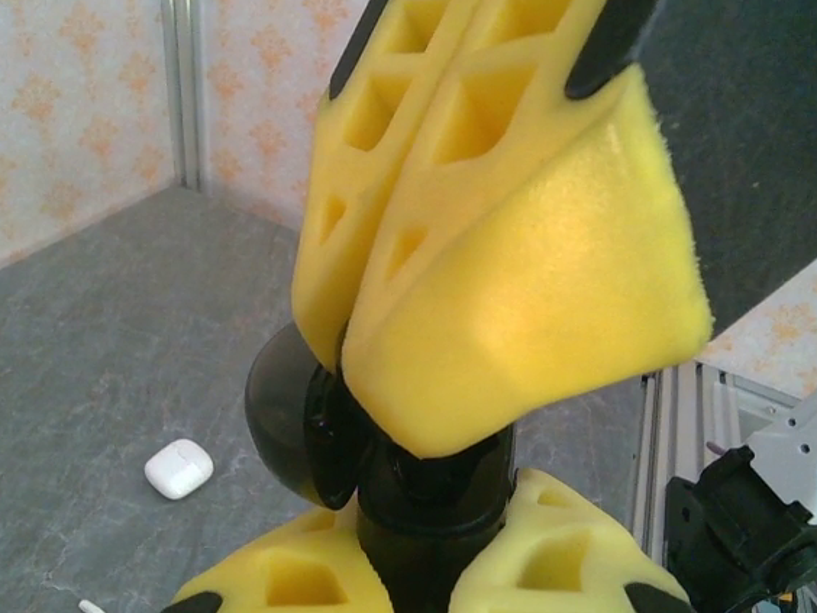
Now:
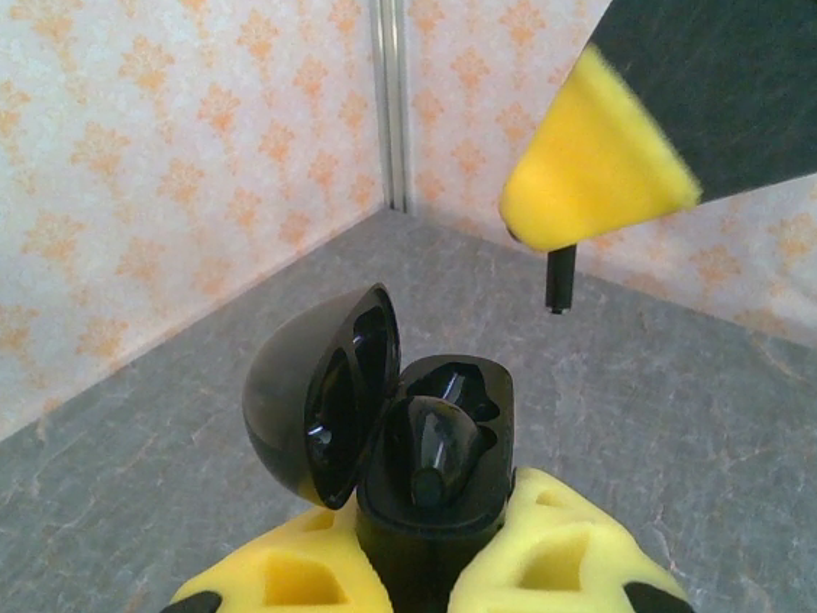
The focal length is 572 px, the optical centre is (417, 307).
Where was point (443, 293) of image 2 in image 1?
[237, 280]
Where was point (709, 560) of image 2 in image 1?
hidden
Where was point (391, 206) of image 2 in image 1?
[183, 183]
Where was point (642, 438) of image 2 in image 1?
hidden
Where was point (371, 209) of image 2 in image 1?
[159, 185]
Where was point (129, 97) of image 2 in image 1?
out of view
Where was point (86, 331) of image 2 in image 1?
out of view
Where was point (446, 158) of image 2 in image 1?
[244, 138]
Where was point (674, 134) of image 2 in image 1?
moved
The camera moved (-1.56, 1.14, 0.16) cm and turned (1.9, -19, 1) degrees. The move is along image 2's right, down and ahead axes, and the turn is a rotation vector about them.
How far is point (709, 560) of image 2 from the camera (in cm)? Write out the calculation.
Match in image 1: hidden, so can't triangulate
Depth by eye: about 42.9 cm
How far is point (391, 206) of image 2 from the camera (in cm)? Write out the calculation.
Match in image 1: (183, 183)
Lens distortion: small
With the camera's turn undone = (183, 183) rotated by (-1.9, 19, -1) degrees = (384, 213)
Disparity in x = 384 - 391 = -7 px, too small to triangulate
Depth by eye: about 92.8 cm
